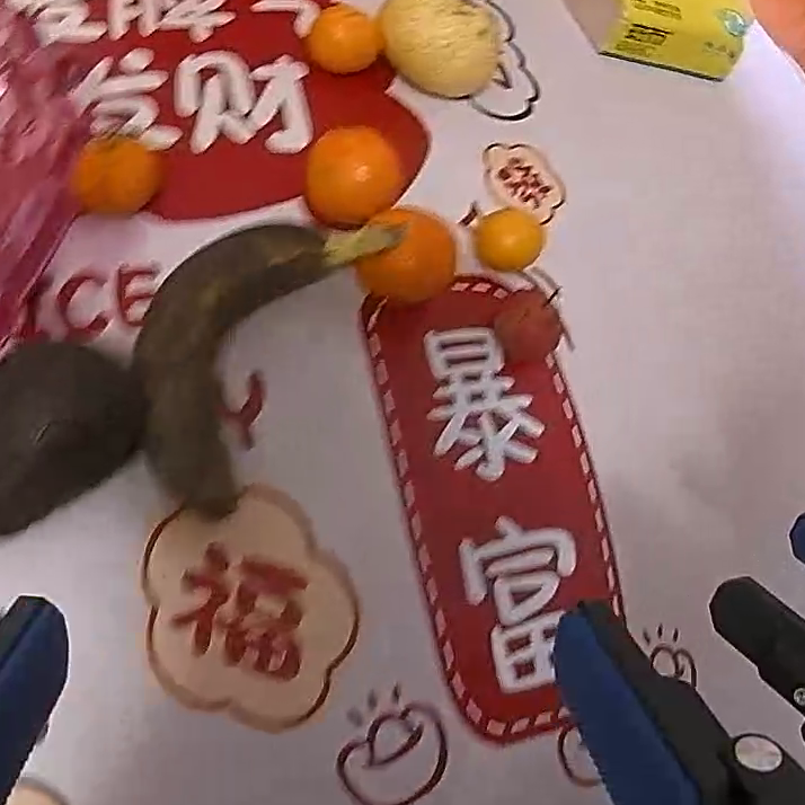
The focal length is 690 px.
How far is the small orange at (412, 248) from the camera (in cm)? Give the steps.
True span ≈ 4.1 cm
Endpoints: (395, 300), (425, 211)
Span in the image = √((425 - 395)² + (300 - 211)²) = 94 px
Distance from the camera = focal length · true span / span in the image = 690 · 4.1 / 94 = 30.1 cm
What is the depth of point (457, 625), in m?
0.264
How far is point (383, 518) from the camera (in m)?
0.275
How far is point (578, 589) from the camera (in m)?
0.278
